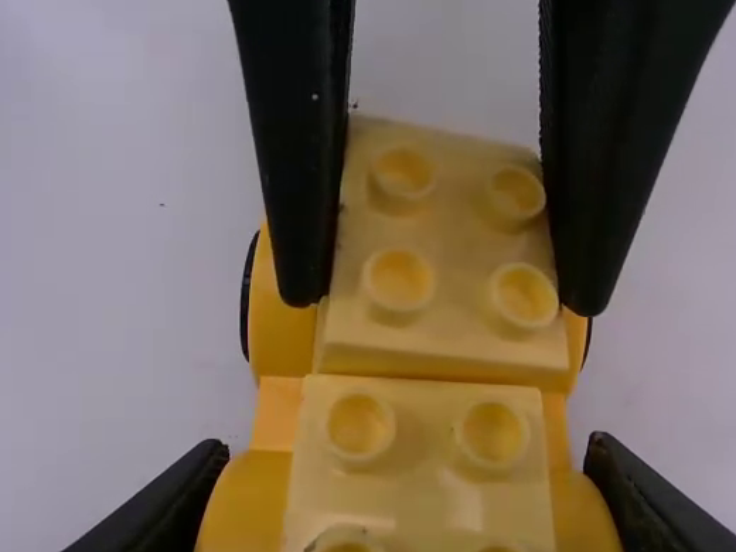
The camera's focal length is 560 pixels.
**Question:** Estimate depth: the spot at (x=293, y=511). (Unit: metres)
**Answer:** Approx. 0.063 metres.

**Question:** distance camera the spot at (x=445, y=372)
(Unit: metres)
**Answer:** Approx. 0.068 metres.

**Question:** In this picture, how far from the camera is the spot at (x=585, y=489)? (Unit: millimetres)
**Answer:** Approx. 75 millimetres.

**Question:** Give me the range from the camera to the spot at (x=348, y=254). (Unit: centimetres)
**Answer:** Approx. 7.2 centimetres.

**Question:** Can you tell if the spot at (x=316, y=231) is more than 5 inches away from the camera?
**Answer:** No.

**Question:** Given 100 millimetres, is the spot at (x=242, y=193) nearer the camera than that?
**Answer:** No.

